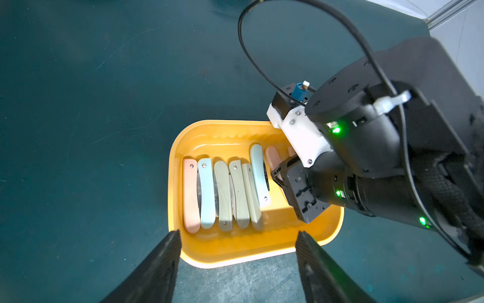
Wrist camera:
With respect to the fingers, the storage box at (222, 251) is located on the left.
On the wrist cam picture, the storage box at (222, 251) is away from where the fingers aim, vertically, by 11.6 cm down.
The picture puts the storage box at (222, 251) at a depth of 21.1 cm.
